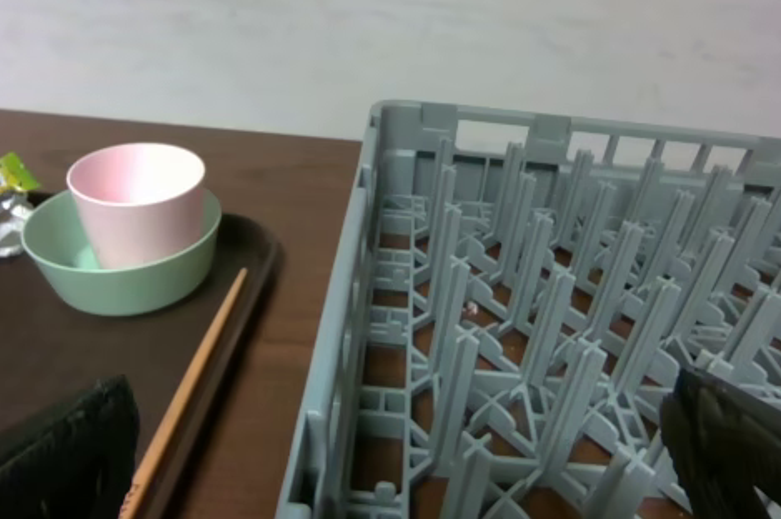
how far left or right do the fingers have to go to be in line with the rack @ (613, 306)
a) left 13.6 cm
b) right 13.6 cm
b) right 13.6 cm
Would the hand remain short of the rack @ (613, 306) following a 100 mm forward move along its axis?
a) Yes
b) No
a) Yes
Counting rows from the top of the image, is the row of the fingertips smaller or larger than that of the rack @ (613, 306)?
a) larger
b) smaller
a) larger
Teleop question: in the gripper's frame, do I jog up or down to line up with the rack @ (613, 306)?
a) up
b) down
b) down
